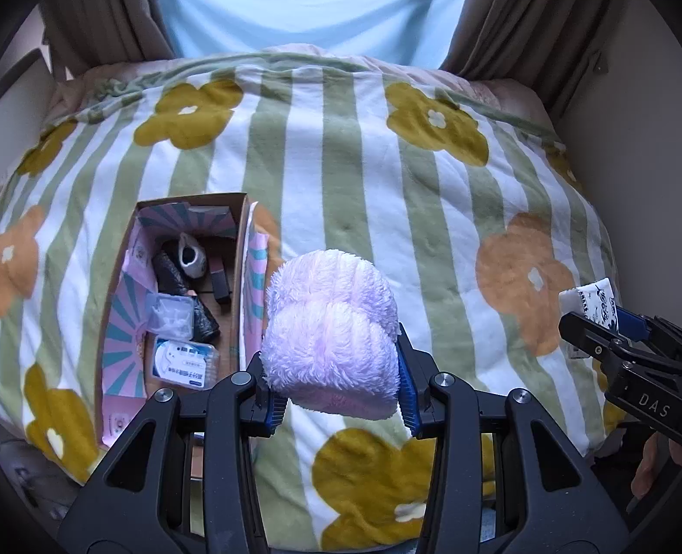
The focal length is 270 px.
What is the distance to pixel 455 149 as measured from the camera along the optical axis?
0.469 m

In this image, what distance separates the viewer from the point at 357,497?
222 mm

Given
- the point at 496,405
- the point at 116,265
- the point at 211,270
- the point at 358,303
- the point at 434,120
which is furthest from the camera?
the point at 434,120

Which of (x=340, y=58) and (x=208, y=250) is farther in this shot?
(x=340, y=58)

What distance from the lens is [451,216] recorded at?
1.369 ft

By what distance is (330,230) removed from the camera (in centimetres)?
39.2

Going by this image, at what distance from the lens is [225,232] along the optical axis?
0.340 metres

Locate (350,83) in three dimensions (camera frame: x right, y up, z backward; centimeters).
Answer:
(2.1, 44.8, -50.0)

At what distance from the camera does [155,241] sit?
0.331 meters

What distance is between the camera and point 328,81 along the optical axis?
0.493m

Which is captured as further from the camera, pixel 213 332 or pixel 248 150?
pixel 248 150

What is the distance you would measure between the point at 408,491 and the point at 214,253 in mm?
395

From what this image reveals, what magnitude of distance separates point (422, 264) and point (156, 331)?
39.4cm

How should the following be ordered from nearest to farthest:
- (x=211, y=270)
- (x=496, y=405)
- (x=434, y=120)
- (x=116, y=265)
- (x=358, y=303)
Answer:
(x=496, y=405) < (x=358, y=303) < (x=116, y=265) < (x=211, y=270) < (x=434, y=120)

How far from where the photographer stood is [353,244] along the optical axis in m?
0.389

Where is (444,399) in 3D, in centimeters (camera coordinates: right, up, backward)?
(3.1, -3.7, -7.0)

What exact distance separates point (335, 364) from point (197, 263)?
311 mm

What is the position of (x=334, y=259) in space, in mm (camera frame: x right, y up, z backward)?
(-2, 7, -105)

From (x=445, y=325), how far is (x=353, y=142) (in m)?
0.339

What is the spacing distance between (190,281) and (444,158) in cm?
48.5

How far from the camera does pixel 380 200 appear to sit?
0.415 metres

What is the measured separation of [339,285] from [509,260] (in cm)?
43.5

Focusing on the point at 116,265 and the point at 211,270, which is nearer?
the point at 116,265
